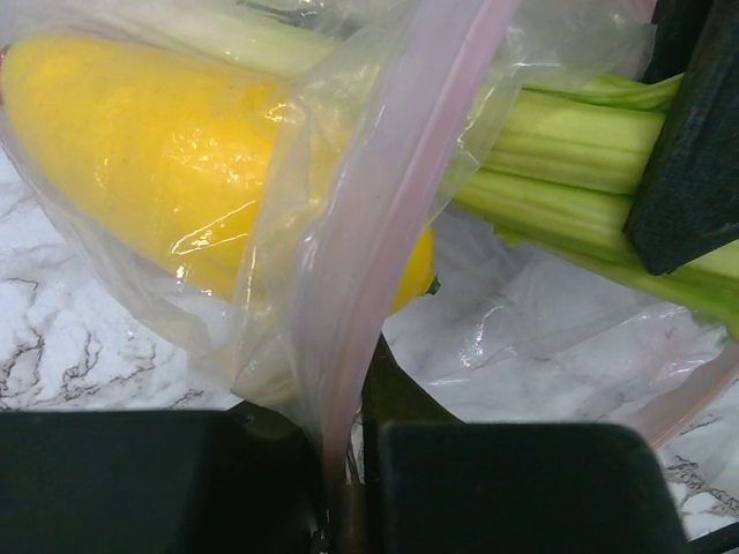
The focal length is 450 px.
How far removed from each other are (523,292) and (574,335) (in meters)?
0.03

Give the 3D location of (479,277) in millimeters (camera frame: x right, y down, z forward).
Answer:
(54, -2, 227)

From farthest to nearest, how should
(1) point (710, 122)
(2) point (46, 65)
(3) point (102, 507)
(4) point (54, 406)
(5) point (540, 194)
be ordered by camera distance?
(4) point (54, 406), (2) point (46, 65), (5) point (540, 194), (1) point (710, 122), (3) point (102, 507)

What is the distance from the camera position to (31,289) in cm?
22.1

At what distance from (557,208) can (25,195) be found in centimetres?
24.4

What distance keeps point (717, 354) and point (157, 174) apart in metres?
0.27

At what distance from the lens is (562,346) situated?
22.9 cm

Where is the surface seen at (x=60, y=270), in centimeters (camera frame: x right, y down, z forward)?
(-15.4, -0.6, 22.1)

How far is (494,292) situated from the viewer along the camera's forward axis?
22.7cm

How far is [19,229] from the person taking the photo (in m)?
0.22

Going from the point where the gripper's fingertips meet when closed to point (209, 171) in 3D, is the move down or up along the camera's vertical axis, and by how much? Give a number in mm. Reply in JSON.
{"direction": "up", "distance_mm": 47}

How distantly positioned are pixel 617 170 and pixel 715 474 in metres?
0.22

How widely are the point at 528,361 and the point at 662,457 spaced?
8.7cm

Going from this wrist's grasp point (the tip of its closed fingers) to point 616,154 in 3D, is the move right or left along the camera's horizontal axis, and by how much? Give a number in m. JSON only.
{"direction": "right", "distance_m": 0.059}

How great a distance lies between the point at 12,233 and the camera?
22.0 centimetres

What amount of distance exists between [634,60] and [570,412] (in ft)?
0.59

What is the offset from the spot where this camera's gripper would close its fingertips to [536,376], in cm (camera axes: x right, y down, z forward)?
(9.0, 2.9, 8.0)

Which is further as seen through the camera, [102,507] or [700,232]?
[700,232]

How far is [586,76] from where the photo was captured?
3.99 inches

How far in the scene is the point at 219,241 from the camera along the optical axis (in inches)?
4.51

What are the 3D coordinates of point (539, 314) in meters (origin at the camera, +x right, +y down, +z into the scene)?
(0.085, 0.016, 0.228)

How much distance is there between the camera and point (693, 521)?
0.765ft

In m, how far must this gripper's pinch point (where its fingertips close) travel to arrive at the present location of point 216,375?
0.11

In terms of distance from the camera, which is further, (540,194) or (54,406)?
(54,406)

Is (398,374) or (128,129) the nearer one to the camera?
(398,374)

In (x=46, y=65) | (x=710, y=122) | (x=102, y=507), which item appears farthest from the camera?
(x=46, y=65)

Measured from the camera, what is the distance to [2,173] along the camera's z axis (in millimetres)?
219
